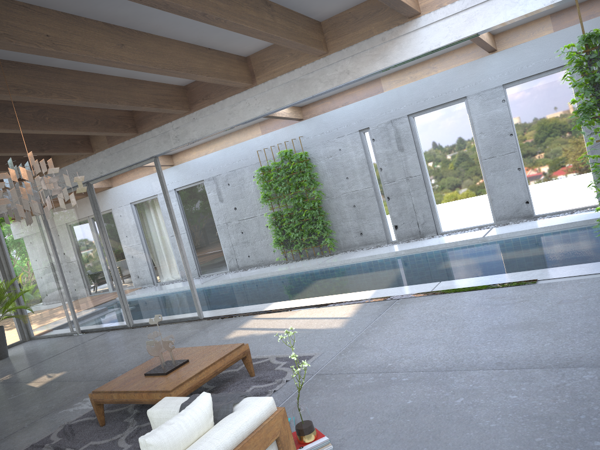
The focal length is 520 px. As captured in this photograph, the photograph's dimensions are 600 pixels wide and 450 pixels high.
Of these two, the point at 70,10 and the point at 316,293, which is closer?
the point at 70,10

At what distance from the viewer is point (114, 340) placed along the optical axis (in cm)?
872

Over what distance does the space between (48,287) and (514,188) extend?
9.24 metres

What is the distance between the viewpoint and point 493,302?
5.37m

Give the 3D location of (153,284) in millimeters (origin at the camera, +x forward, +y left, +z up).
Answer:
(8948, 2518, -1024)

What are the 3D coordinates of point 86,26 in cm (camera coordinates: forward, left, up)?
(484, 199, 185)

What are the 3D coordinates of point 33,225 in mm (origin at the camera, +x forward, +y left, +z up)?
(10304, 5281, -6)

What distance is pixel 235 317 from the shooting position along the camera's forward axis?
7.95 metres

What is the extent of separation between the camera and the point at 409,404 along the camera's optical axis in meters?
3.65

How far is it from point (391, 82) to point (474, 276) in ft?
16.6

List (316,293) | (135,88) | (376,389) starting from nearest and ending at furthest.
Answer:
(376,389) < (135,88) < (316,293)

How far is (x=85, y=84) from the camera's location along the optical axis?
6.12 meters

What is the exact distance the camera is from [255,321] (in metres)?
7.36

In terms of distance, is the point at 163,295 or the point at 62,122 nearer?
the point at 62,122

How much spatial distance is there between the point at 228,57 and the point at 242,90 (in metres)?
0.55

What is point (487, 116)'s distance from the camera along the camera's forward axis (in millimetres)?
9519

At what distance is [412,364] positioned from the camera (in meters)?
4.33

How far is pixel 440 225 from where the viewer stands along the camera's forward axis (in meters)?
10.5

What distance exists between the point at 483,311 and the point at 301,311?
2.74m

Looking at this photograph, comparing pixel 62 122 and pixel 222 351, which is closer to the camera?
pixel 222 351

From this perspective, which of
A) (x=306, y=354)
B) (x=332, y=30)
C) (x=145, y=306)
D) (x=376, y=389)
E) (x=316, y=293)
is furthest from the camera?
(x=145, y=306)

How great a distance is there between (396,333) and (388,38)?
10.7 feet

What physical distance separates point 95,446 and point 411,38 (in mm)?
5101
